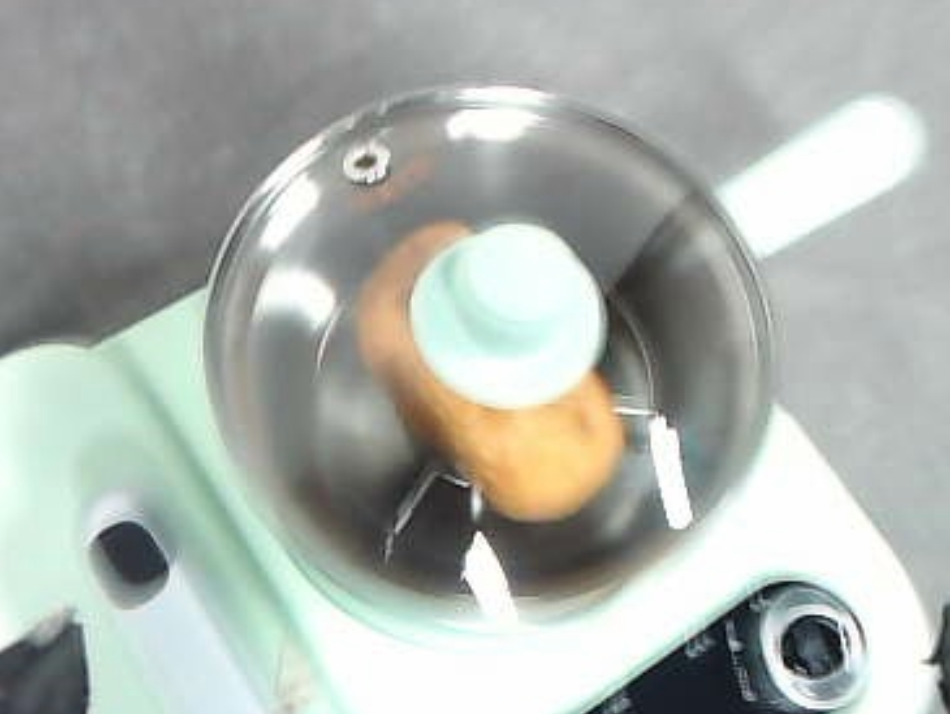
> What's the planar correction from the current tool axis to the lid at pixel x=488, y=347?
0.8 centimeters to the left; 2.7 centimeters down
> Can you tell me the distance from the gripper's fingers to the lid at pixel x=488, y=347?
16.9 centimeters
